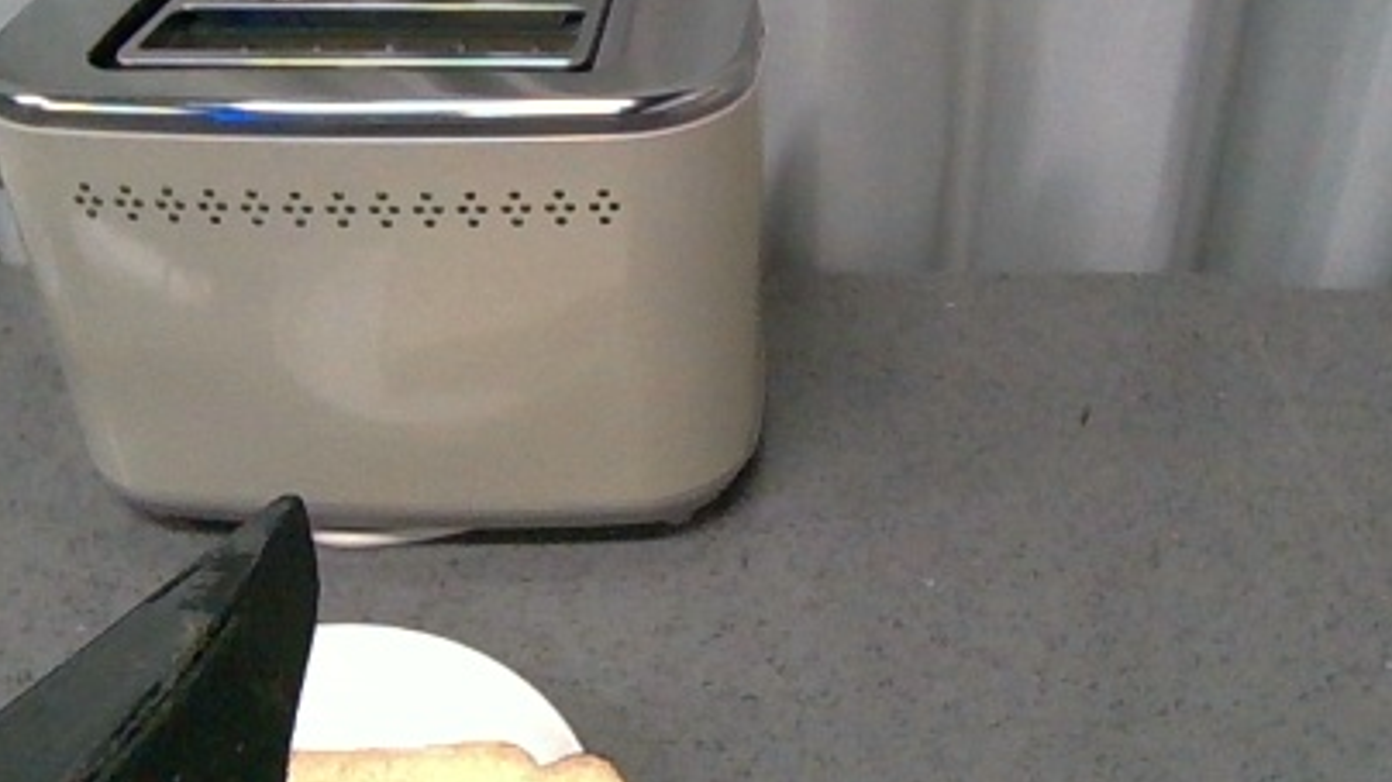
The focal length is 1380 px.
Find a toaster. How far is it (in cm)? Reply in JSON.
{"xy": [387, 208], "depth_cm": 42.0}
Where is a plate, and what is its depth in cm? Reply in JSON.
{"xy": [380, 690], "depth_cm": 43.4}
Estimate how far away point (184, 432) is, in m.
0.476
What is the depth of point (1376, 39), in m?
0.610
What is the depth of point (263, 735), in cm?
8.9
